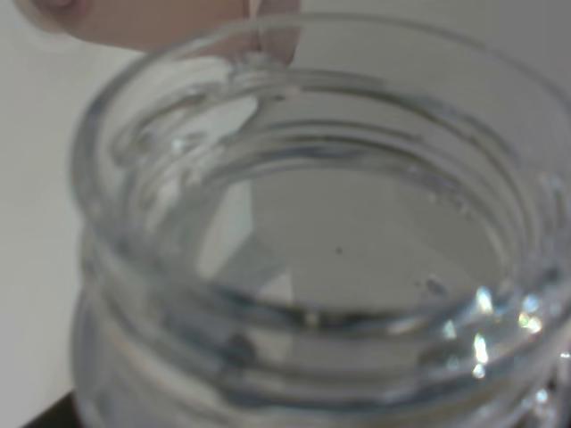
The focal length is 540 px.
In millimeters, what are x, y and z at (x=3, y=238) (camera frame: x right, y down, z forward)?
(-141, 12, 272)

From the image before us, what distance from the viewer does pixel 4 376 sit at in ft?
0.962

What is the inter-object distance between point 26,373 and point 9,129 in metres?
0.138

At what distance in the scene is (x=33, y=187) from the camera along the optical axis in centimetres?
27.9

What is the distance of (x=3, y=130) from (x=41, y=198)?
44 mm

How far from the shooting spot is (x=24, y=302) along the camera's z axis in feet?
0.960

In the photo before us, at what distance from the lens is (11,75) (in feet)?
0.821

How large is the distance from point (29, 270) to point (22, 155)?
63 mm

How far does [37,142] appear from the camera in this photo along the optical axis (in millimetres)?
274

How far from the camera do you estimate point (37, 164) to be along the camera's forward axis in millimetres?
278

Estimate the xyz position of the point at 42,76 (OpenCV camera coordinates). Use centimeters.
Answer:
(-11.9, -6.8, 26.7)

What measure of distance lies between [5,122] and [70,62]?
4.8 cm

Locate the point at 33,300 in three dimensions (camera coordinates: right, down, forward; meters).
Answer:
(-0.137, 0.047, 0.297)

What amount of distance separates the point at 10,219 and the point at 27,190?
0.66 inches

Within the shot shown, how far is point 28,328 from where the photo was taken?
0.299m

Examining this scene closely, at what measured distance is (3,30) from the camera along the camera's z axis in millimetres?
240

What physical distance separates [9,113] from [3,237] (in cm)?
6.2

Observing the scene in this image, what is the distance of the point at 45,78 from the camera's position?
0.885 ft
